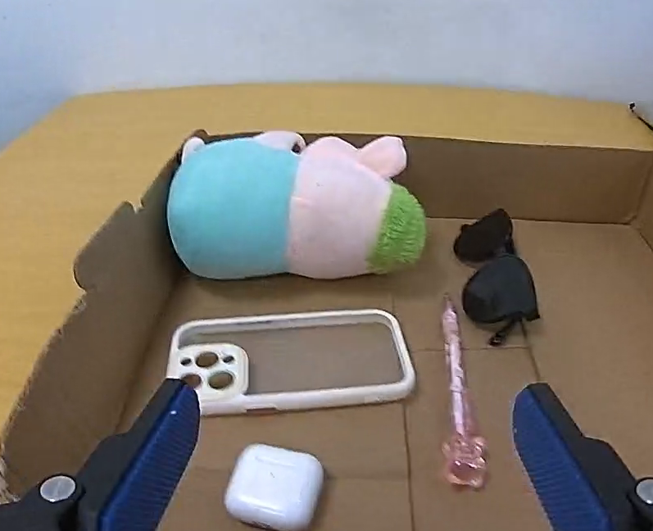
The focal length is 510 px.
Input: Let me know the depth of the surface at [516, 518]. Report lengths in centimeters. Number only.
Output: 22.2
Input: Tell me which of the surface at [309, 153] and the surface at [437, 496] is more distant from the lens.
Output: surface at [309, 153]
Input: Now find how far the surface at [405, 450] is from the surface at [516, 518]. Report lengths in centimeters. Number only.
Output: 7.2
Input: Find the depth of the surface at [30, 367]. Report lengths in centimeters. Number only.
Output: 31.2
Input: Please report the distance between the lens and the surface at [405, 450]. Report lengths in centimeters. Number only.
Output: 26.0
